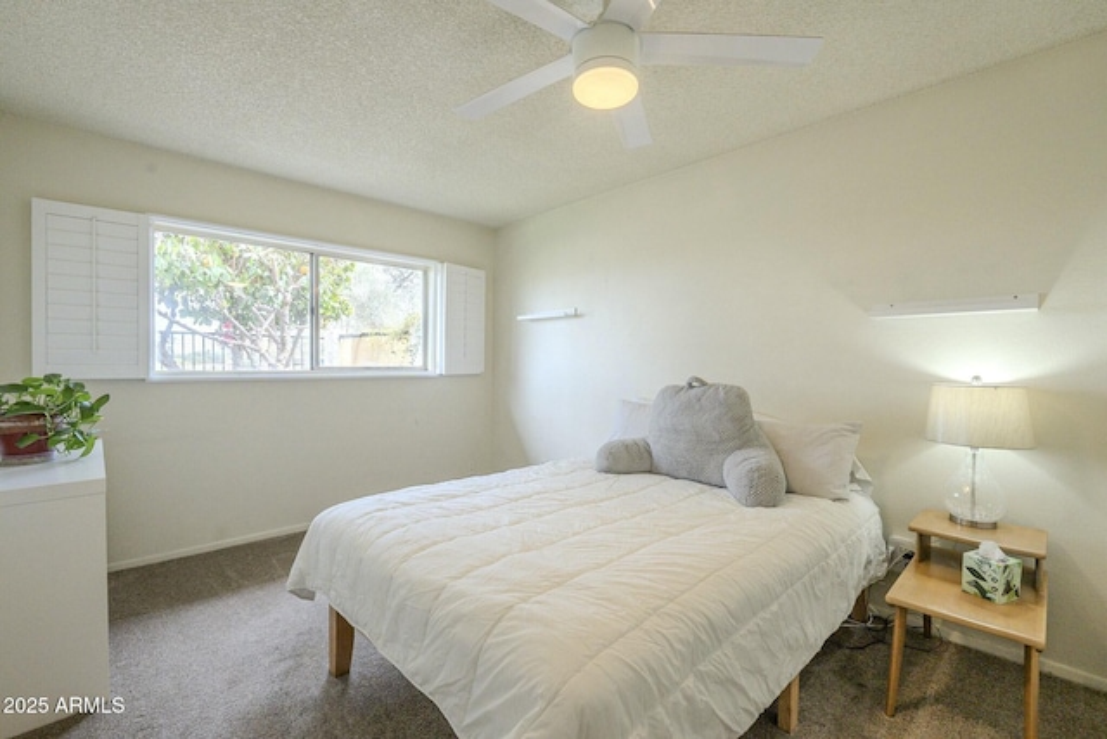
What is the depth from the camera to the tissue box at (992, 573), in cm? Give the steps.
Opposite edges: (961, 575), (1022, 575)
Real size across the view ~ 20.8 cm
Size in pixels = 1022 - 961 = 61 px
Focal length ~ 480 px
Depth = focal length * real size / size in pixels = 480 * 20.8 / 61 = 163.7 cm
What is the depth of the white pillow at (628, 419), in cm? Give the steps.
Opposite edges: (610, 439), (651, 402)
Real size across the view ~ 32.6 cm
Size in pixels = sqrt((651 - 610)**2 + (439 - 402)**2) = 55 px
Depth = focal length * real size / size in pixels = 480 * 32.6 / 55 = 284.5 cm
